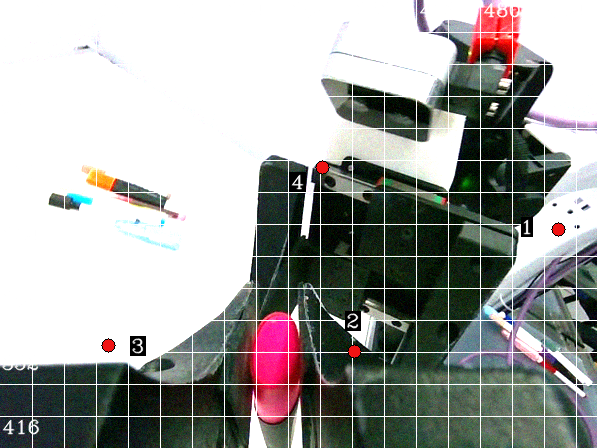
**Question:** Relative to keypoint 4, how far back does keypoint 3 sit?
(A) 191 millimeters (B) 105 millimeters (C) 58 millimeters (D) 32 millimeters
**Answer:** (A)

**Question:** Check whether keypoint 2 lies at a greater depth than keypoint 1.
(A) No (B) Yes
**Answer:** (A)

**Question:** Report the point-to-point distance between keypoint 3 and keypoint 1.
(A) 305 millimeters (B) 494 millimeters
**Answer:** (B)

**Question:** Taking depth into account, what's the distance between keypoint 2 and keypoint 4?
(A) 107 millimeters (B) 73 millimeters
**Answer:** (A)

